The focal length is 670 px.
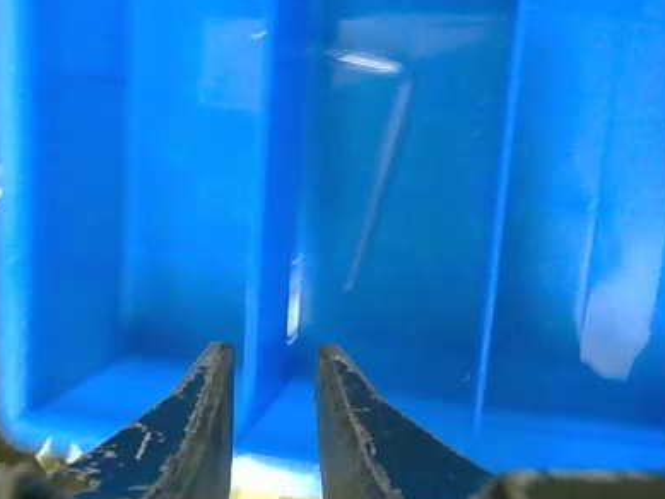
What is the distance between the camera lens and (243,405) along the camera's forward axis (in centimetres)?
24.8

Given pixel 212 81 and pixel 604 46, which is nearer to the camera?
pixel 604 46

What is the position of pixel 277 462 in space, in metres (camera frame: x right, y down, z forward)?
(-0.019, 0.072, 0.222)

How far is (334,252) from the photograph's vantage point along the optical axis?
290 millimetres

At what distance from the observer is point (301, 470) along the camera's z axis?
220mm

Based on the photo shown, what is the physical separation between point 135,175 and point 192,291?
0.194ft

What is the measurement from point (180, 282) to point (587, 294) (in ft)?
0.57

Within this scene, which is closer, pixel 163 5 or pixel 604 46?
pixel 604 46

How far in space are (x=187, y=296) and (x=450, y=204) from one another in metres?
0.12

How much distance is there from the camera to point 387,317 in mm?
290

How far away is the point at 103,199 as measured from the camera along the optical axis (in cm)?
28.3

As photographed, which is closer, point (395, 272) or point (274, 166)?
point (274, 166)

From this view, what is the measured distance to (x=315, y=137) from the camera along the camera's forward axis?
28.6cm

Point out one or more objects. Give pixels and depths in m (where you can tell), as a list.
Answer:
- blue divided bin (40, 200): 0.239 m
- thin clear pipette (378, 188)

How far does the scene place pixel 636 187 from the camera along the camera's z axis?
268 mm

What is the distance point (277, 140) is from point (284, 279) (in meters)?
0.06

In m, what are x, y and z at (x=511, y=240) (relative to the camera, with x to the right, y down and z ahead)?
(0.072, -0.004, 0.278)

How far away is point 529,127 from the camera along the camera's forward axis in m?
0.27
